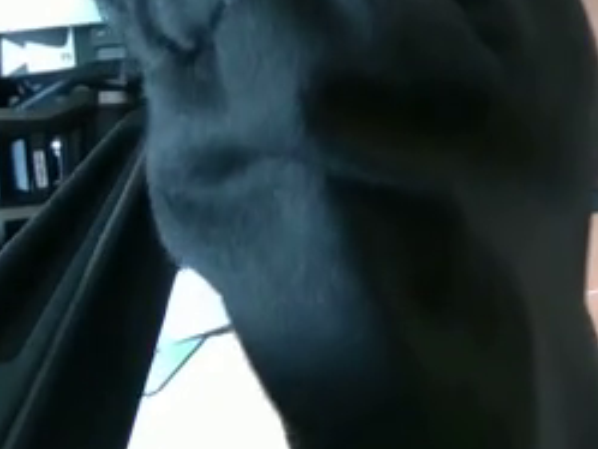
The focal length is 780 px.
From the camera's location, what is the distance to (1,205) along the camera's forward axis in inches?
37.14

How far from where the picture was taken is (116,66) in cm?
101.6

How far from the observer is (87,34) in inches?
39.73

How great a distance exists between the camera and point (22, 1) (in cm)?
100.4

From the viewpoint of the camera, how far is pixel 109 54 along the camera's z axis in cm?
101.4

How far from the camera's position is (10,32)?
102.4 centimetres
